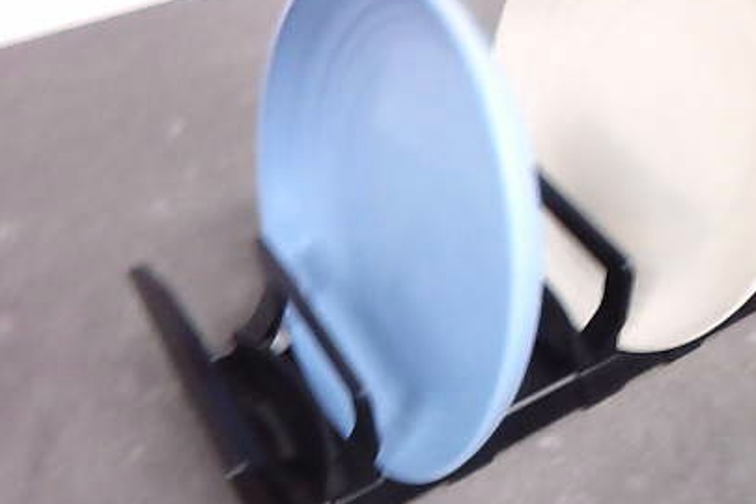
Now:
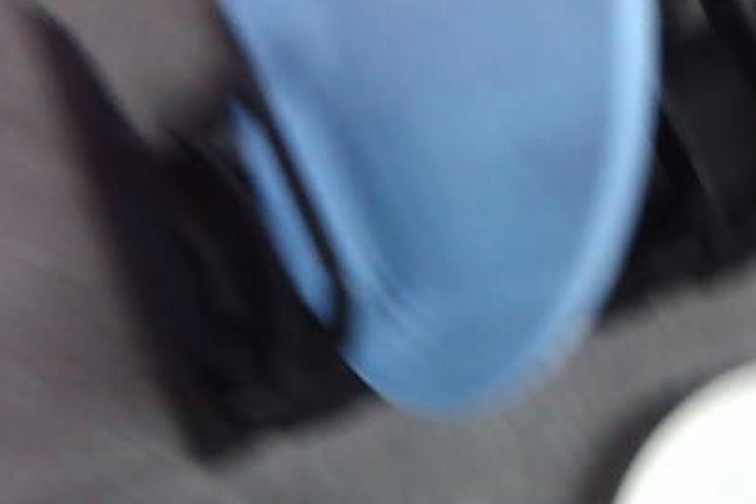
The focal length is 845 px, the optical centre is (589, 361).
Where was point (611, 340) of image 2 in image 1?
[601, 418]
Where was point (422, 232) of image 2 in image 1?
[420, 356]
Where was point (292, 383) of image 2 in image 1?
[340, 492]
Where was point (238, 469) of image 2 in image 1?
out of view
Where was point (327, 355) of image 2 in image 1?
[363, 464]
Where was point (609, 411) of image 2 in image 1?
[607, 473]
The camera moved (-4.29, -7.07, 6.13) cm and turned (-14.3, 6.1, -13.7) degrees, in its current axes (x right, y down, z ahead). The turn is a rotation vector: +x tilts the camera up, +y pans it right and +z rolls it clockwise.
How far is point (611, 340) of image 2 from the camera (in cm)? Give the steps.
Same point in image 1: (601, 418)
Lens distortion: small
Without the rotation = (601, 418) rotated by (14.3, -6.1, 13.7) degrees = (522, 197)
Disparity in y = 197 − 340 = -143 px
Pixels from centre = 197 − 361 = -164 px
Depth = (focal length × move down − pixels from centre × move ahead) ÷ disparity = (845 × (-7.07) − (-164) × 6.13) ÷ (-143) = (-5974.15 − (-1005.32)) ÷ (-143) = -4968.83 ÷ (-143) = 34.7 cm
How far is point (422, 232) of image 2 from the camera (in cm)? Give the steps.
Same point in image 1: (420, 356)
Lens distortion: small
Without the rotation = (420, 356) rotated by (14.3, -6.1, 13.7) degrees = (348, 84)
Disparity in y = 84 − 232 = -148 px
Pixels from centre = 84 − 361 = -277 px
Depth = (focal length × move down − pixels from centre × move ahead) ÷ disparity = (845 × (-7.07) − (-277) × 6.13) ÷ (-148) = (-5974.15 − (-1698.01)) ÷ (-148) = -4276.14 ÷ (-148) = 28.9 cm
